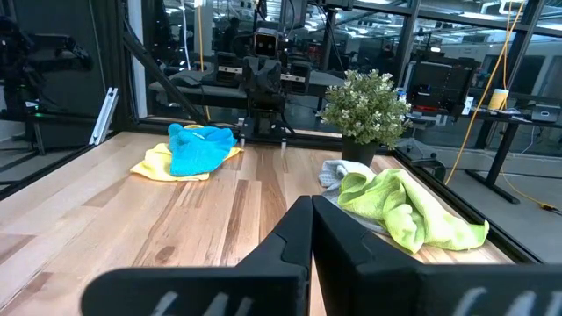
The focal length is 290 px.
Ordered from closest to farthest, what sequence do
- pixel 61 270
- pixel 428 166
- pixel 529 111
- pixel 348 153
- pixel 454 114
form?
pixel 61 270 < pixel 348 153 < pixel 428 166 < pixel 454 114 < pixel 529 111

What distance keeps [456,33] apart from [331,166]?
7.843ft

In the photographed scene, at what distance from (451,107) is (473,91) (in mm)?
259

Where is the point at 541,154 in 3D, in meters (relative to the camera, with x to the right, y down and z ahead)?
(2.884, -0.052, 3.175)

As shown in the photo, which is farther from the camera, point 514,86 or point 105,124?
point 514,86

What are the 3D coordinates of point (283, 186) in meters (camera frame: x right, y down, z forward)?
(-0.005, 0.052, 0.544)

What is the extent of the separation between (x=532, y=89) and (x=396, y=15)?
1.401 meters

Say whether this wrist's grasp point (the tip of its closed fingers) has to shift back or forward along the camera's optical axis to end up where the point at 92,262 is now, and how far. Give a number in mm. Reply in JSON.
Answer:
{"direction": "forward", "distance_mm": 200}

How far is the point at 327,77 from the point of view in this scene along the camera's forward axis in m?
1.277

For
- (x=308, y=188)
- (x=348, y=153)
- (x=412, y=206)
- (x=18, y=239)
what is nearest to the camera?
(x=18, y=239)

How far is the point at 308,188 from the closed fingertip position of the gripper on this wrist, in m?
0.443

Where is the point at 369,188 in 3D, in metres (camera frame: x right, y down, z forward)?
(0.139, 0.048, 0.474)

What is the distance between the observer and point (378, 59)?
219.3 cm

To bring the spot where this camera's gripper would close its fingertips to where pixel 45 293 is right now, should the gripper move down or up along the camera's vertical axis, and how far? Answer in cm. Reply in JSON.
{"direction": "down", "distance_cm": 10.8}

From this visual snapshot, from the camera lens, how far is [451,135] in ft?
9.260

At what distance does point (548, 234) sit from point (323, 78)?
2359 mm

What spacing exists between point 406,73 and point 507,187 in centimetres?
194.4

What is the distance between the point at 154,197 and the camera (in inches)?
17.59

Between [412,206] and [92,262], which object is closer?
[92,262]

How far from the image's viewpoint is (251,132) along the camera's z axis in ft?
2.489

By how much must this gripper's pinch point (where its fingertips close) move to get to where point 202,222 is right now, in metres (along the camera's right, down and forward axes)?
(-0.129, 0.071, 0.294)

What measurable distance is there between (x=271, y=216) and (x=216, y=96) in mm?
745

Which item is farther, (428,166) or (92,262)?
(428,166)

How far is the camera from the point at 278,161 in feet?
2.163

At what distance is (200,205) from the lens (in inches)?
17.51

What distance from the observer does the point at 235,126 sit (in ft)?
2.643

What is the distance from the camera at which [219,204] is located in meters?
0.455
